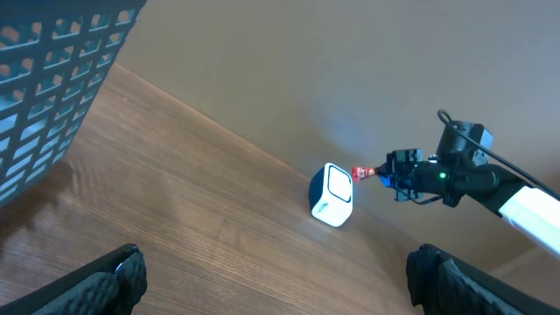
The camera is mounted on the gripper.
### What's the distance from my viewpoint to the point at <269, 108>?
Maybe 66.2 centimeters.

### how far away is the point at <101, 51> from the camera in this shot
24.2 centimeters.

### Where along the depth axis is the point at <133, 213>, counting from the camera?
37.8 centimeters.

